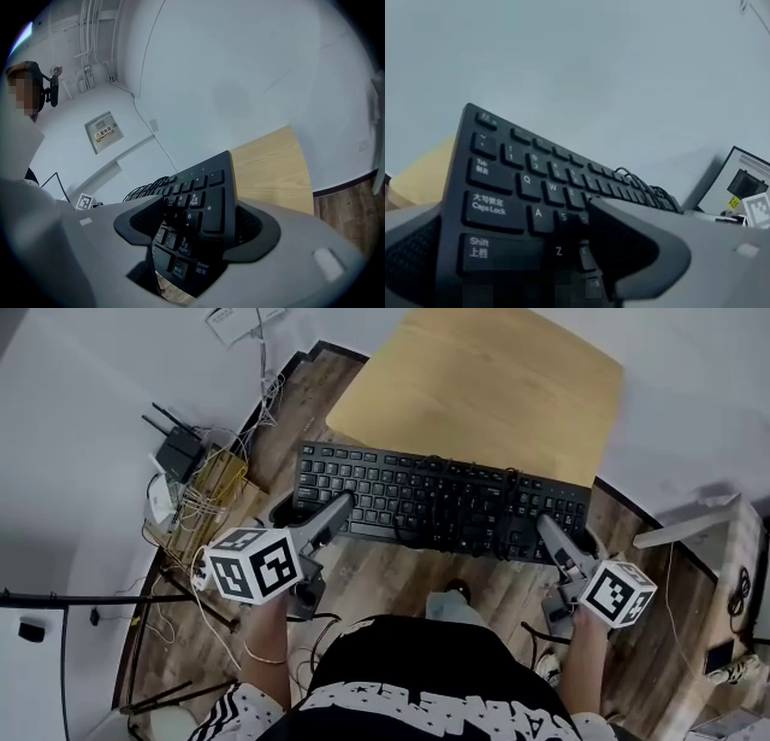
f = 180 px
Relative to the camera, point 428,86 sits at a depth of 610 mm.
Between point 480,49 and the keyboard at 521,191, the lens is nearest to the keyboard at 521,191.
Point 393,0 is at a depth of 372 mm.
